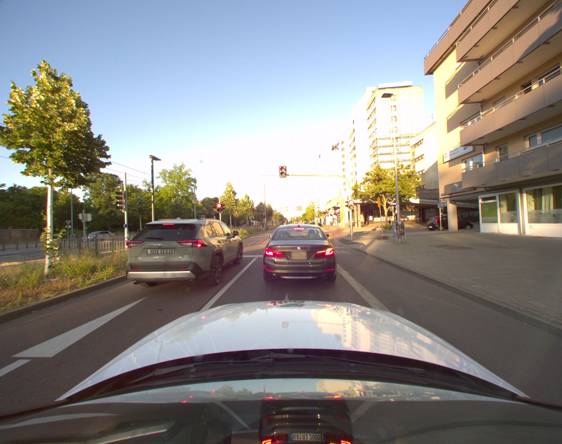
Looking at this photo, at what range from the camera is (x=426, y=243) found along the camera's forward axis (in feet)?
35.7

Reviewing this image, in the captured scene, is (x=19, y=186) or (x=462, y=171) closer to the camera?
(x=462, y=171)

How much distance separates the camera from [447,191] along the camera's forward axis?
56.3 ft

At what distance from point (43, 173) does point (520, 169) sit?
1888cm

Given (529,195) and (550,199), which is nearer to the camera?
(550,199)

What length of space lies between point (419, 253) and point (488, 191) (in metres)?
10.3

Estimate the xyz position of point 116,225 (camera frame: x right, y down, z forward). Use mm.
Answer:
(-47743, 1315, 59708)

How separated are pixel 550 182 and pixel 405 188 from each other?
2024 centimetres

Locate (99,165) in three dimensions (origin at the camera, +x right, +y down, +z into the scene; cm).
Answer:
(-605, -179, 687)

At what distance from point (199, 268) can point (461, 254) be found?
339 inches

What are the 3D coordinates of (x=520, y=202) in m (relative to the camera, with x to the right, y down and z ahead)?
(13.38, -1.01, 11.94)

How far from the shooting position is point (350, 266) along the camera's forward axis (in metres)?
7.00

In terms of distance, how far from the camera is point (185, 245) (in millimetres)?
4378

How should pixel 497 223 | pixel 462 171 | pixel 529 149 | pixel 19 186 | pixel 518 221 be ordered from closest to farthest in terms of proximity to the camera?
1. pixel 529 149
2. pixel 518 221
3. pixel 497 223
4. pixel 462 171
5. pixel 19 186

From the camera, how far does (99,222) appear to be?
5847 centimetres

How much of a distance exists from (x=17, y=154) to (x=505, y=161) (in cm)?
1964

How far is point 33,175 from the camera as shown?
20.5 ft

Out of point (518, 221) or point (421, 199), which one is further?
point (421, 199)

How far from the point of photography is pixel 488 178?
11923mm

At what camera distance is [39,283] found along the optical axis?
16.4ft

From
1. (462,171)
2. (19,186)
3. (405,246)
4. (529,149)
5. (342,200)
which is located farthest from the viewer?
(19,186)

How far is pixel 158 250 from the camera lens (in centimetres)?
445

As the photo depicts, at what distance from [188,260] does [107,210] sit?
62670 mm
